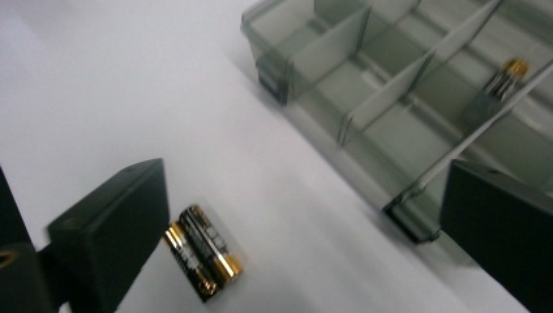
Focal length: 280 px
How broad is the black-and-gold battery at (208, 243) (mm)? 14 mm
How far is the black-and-gold battery at (208, 243) from where the picture was taken (mm)? 161 mm
how long is the thing, the black-and-gold battery at (208, 243)
Report lengths in mm. 48 mm
